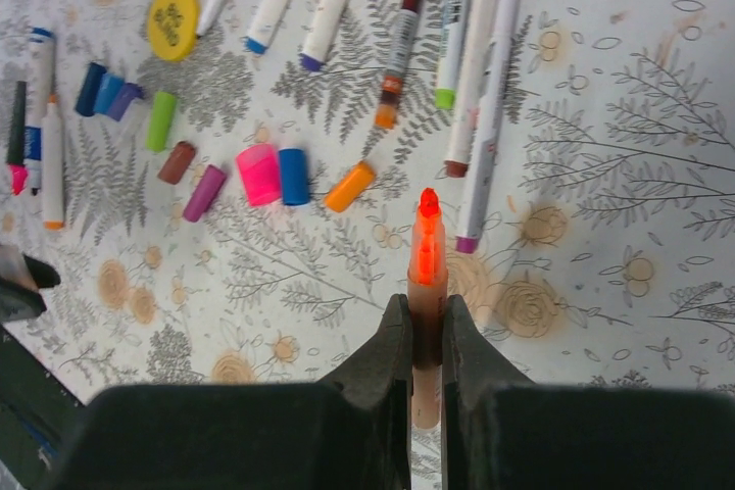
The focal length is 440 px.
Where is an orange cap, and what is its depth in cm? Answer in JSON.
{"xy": [358, 179], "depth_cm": 23.5}
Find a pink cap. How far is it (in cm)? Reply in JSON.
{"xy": [256, 160], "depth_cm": 25.8}
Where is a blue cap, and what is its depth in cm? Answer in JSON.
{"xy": [292, 157], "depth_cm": 25.0}
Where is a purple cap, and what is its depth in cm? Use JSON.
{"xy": [211, 183], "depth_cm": 28.2}
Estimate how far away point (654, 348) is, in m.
0.184
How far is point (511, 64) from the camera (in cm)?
20.6
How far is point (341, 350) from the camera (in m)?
0.253
